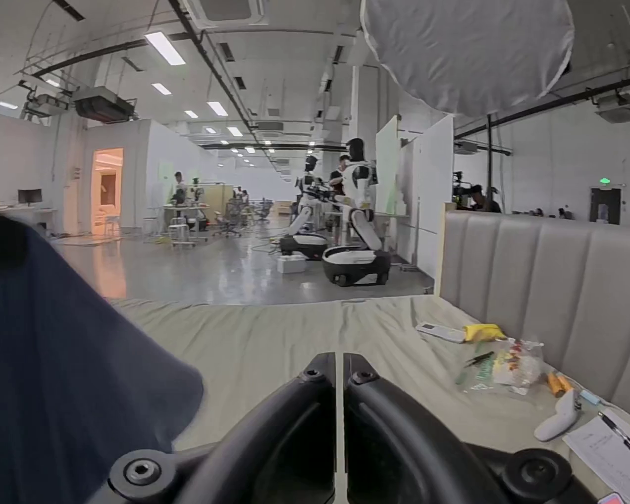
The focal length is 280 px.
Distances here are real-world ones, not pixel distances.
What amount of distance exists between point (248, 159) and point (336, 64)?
328.4 cm

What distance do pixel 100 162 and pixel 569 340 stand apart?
851.2 centimetres

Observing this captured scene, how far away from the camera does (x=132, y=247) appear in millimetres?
5040

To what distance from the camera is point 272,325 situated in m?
0.853

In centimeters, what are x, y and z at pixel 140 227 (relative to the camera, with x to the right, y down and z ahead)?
(-425.9, -53.7, 605.1)

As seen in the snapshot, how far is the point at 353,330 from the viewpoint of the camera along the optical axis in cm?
81.0

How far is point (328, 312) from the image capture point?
95.1cm

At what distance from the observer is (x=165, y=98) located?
20.510ft

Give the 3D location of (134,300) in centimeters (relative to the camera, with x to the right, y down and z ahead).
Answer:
(-71.4, 19.6, 96.4)

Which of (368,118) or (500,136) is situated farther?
(500,136)

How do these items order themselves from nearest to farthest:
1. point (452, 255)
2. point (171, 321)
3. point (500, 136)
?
point (171, 321) < point (452, 255) < point (500, 136)

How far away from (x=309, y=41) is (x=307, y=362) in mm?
6901

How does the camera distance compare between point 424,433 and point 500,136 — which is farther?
point 500,136

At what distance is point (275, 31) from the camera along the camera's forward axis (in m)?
4.927

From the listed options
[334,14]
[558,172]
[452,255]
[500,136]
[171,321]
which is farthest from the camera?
[500,136]

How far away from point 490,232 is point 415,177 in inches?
119.39

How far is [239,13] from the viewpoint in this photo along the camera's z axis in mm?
2635

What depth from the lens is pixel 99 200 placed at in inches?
229.60

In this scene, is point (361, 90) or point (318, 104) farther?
point (318, 104)

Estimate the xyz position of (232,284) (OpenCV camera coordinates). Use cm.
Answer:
(-92.9, 37.3, 308.0)

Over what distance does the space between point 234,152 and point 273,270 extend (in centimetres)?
449.1

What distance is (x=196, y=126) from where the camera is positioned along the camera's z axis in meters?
7.004

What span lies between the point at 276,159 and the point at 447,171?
5.146 meters
